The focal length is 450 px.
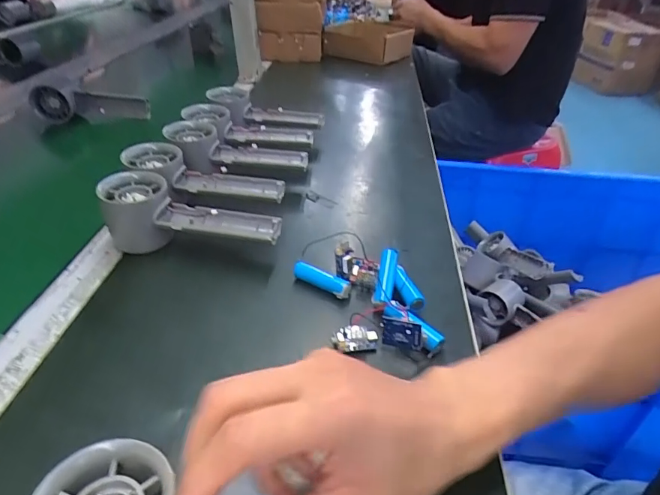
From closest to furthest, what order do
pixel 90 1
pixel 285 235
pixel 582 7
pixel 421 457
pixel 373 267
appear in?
pixel 421 457
pixel 373 267
pixel 285 235
pixel 582 7
pixel 90 1

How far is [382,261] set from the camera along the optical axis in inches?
14.81

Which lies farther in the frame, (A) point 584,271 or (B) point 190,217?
(A) point 584,271

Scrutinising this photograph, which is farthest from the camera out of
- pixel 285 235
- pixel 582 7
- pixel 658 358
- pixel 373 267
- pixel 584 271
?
pixel 582 7

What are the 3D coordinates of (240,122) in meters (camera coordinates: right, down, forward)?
(-0.117, -0.163, 0.587)

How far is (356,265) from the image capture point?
0.383 meters

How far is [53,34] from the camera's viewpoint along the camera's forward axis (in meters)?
1.308

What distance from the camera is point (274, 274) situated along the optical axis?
0.423 meters

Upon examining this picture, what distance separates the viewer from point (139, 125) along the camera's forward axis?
688 mm

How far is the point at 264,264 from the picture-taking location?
0.425m

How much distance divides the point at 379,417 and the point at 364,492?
3.1cm

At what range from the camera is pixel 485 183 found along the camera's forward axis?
0.805 m

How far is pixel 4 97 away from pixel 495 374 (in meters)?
1.067

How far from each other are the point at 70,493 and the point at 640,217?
0.982 metres

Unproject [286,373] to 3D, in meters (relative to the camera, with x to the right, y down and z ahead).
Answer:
(-0.019, 0.054, 0.192)

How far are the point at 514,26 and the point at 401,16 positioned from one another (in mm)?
286

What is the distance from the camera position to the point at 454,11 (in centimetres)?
129.6

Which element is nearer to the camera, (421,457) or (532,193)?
(421,457)

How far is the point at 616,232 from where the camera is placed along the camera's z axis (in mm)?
878

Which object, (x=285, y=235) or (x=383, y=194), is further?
(x=383, y=194)

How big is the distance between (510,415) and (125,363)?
0.839ft

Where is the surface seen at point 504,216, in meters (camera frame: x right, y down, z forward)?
(0.332, -0.059, 0.856)

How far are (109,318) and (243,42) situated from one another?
606 mm
